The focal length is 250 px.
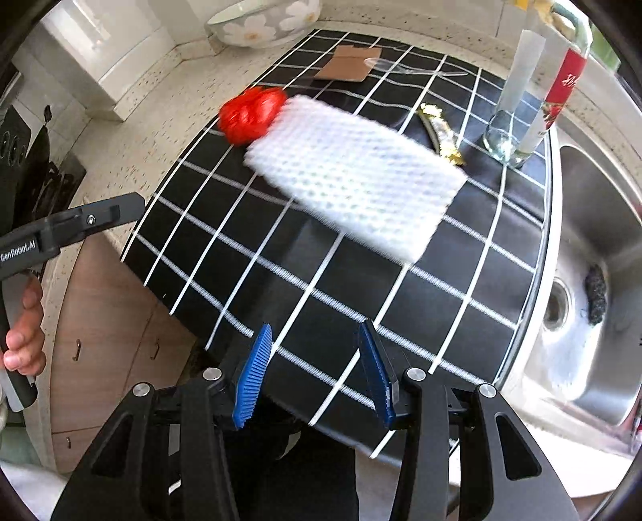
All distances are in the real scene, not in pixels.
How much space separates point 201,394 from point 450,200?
0.545 ft

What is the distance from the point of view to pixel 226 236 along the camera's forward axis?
19.9 cm

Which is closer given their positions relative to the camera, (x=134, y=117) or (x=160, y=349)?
(x=134, y=117)

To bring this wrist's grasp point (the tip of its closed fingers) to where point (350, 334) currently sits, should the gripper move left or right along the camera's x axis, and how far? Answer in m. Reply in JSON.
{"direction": "right", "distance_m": 0.022}

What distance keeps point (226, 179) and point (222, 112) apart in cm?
6.7

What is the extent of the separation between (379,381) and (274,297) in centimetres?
11.1

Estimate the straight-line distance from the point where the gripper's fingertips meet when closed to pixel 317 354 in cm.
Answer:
4.1

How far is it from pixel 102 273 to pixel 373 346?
0.608 meters

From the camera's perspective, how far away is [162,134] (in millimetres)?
275

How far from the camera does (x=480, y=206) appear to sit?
0.163m

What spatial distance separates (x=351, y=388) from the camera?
154mm

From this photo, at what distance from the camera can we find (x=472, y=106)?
0.187m

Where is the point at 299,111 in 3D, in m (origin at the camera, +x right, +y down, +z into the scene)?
(-0.013, -0.127, 0.171)

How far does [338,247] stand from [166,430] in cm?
15.3

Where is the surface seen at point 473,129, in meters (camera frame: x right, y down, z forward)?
(0.158, -0.139, 0.182)

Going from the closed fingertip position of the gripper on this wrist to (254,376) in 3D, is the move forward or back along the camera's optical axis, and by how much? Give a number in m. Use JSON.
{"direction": "back", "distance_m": 0.044}

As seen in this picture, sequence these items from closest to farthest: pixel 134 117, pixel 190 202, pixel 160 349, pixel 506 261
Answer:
pixel 506 261, pixel 190 202, pixel 134 117, pixel 160 349

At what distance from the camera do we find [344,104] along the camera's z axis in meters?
0.209

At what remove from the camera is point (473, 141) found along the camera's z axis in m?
0.179

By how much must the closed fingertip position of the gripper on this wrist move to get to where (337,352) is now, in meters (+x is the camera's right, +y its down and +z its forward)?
(0.013, 0.021, 0.033)

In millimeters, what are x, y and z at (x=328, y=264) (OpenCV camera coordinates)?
(9, -3, 176)

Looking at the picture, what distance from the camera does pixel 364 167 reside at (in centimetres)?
16.0

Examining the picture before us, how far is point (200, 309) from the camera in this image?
0.615 ft

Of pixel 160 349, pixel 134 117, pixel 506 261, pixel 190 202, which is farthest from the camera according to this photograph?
pixel 160 349

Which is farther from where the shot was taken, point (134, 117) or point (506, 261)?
point (134, 117)

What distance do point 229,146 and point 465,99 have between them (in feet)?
0.877

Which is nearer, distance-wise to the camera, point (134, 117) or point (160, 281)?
point (160, 281)
